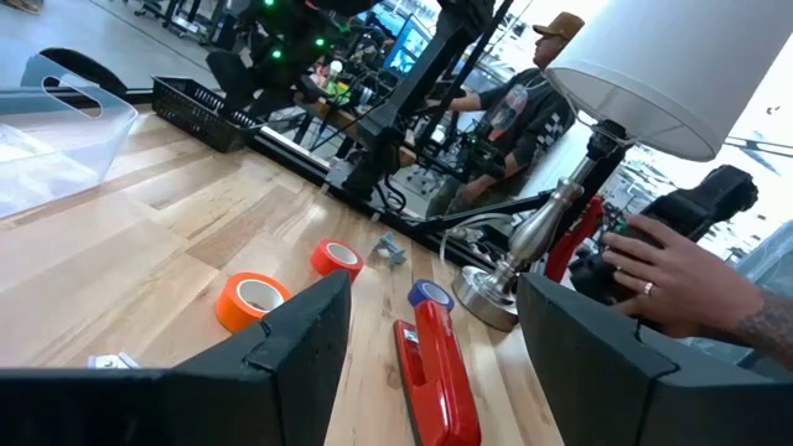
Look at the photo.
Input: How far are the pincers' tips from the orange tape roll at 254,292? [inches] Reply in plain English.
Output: Around 11.6 inches to the orange tape roll at 254,292.
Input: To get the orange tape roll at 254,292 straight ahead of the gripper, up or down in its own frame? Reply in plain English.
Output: To aim directly at the orange tape roll at 254,292, the end effector must shift, in its own frame, down.
